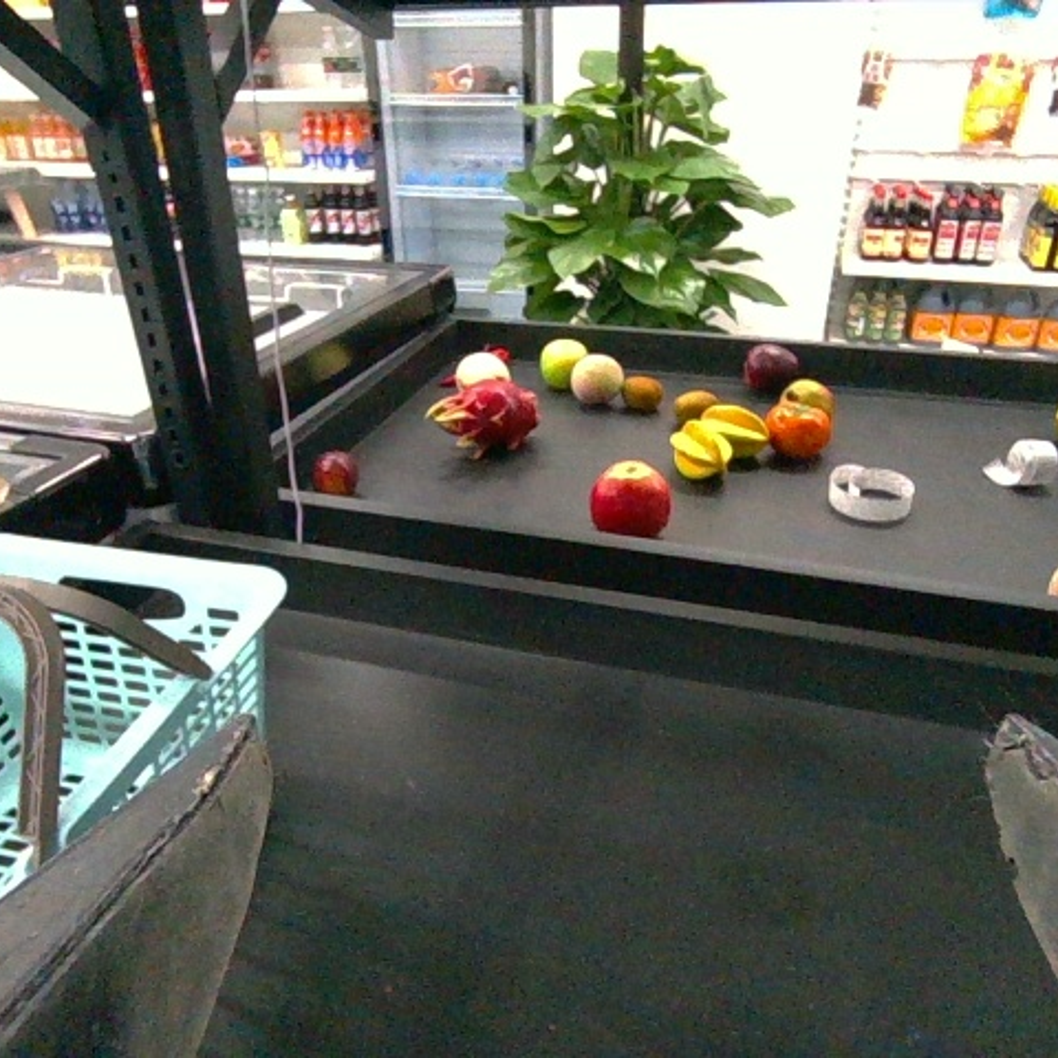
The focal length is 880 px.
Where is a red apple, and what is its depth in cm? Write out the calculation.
Pixel: (631, 497)
Opposite edges: (591, 499), (671, 499)
Apparent span = 671 - 591 = 80 px
Real span ≈ 9.1 cm
Distance from the camera = focal length × real span / apparent span = 880 × 9.1 / 80 = 100.1 cm
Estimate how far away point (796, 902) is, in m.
0.60
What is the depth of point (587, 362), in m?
1.38
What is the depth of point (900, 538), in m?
1.01
